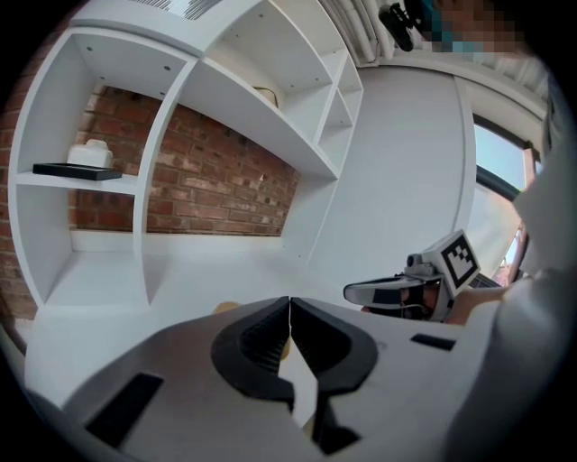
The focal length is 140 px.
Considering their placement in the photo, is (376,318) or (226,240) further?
(226,240)

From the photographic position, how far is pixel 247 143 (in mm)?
568

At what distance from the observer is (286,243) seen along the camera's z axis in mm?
856

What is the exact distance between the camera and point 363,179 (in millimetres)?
706

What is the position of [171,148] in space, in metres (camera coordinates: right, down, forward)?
(-0.414, -0.287, 0.349)

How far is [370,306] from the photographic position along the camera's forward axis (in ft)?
0.500

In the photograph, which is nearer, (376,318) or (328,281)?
(376,318)

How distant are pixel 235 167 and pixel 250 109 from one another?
1.068ft

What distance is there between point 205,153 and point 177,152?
109mm

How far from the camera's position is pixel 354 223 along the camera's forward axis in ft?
2.233

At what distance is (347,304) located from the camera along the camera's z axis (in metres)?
0.508

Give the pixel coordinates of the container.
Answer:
[225, 309]

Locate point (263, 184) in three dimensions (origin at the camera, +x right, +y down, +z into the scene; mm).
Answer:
(-141, -254, 738)

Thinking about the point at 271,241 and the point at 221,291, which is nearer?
the point at 221,291

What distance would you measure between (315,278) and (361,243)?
316 millimetres

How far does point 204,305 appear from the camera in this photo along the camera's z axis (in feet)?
0.948

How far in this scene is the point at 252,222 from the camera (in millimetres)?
779

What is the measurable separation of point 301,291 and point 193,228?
53.1 cm
